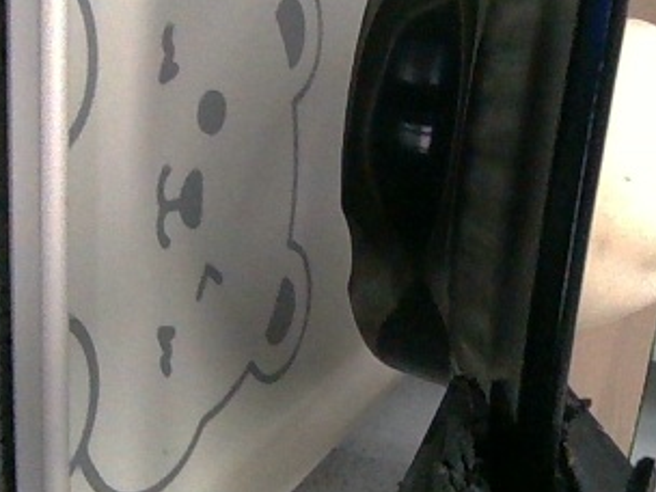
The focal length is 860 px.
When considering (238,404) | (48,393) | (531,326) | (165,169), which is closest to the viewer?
(531,326)

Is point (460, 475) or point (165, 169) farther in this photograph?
point (165, 169)

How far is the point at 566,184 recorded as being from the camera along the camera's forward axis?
7.2 centimetres

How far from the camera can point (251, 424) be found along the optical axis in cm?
20.3

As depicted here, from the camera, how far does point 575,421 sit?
0.086m

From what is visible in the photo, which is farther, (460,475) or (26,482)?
(26,482)

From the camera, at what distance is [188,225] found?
0.547 feet

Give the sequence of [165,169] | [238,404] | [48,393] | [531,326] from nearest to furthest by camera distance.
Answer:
[531,326] → [48,393] → [165,169] → [238,404]

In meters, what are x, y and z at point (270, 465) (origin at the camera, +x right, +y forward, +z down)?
(-0.013, 0.205, 0.051)

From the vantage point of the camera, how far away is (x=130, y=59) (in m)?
0.143

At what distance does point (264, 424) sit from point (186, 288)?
5.5 centimetres

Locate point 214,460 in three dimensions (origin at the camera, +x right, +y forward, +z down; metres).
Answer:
(-0.024, 0.190, 0.046)

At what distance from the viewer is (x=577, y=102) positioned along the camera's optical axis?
7.0 centimetres

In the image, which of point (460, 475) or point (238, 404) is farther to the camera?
point (238, 404)

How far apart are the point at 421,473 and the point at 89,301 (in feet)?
0.258

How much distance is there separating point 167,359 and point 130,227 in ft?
0.099

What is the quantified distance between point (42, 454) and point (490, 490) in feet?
0.253

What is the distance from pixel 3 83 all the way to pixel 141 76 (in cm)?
2.8

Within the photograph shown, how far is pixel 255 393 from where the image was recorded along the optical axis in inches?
8.02

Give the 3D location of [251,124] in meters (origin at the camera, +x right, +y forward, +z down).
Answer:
(-0.016, 0.184, -0.026)

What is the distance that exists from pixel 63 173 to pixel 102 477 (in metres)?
0.058

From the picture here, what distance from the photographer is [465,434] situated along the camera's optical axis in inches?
3.30

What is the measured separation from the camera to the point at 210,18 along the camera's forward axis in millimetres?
164
